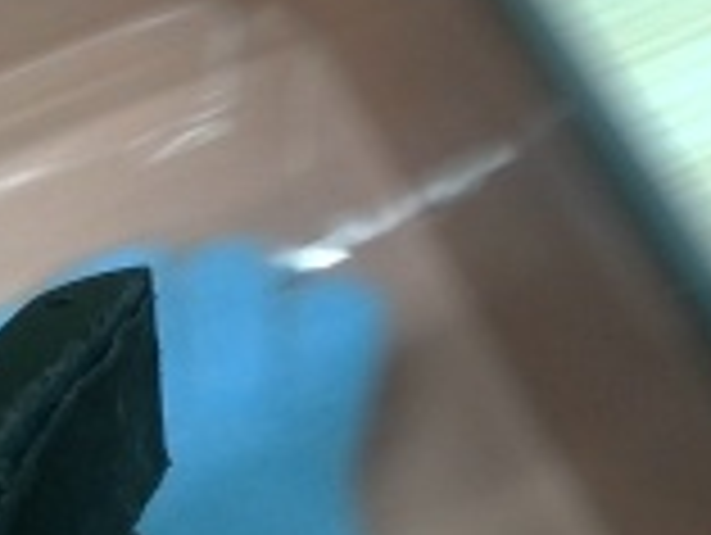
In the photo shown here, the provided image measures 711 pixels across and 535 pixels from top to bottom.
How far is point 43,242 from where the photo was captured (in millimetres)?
209

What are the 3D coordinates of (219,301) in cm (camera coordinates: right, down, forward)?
(-2.8, 0.7, 20.5)

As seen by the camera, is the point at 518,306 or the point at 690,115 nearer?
the point at 518,306

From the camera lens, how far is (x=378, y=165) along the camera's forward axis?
0.22 metres

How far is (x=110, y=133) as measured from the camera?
0.22 m

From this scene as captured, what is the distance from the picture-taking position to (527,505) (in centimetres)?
19.3

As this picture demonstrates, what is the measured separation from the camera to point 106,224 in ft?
0.69

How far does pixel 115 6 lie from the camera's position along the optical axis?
216 millimetres

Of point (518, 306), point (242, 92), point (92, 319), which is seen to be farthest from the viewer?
point (242, 92)

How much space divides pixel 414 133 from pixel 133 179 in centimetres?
6.1

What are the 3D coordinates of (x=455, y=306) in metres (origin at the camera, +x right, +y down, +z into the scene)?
(0.021, 0.008, 0.206)

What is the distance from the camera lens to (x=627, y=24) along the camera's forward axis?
0.23 metres

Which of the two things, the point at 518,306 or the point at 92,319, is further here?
the point at 518,306

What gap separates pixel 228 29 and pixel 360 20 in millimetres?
32

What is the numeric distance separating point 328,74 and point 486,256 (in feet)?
0.19

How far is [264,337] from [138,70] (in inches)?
2.65

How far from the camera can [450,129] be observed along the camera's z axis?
7.88 inches

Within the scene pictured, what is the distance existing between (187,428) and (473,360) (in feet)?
0.19

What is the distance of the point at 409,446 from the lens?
197 mm

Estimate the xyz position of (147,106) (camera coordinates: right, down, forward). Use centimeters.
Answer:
(-4.5, -3.5, 21.9)

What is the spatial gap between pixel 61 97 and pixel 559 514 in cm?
13.7

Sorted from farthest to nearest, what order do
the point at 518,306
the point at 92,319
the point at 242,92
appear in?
the point at 242,92 > the point at 518,306 > the point at 92,319
